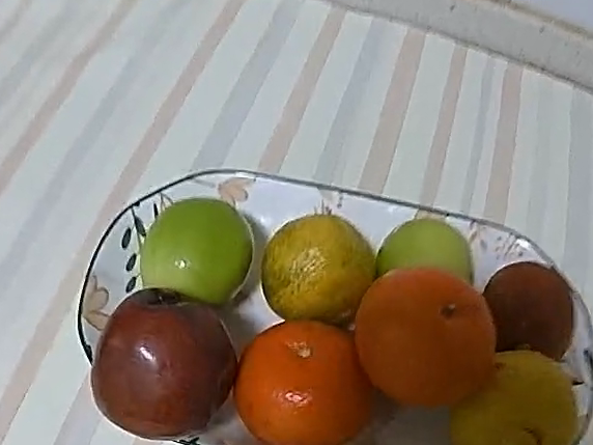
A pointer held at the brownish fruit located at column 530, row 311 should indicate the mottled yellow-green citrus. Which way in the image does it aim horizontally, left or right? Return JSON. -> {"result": "left"}
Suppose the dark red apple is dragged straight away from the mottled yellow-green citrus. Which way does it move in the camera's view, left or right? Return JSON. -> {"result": "left"}
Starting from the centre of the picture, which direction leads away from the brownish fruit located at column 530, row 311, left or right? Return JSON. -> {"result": "left"}
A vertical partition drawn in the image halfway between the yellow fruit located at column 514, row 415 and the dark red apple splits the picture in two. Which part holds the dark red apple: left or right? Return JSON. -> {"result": "left"}
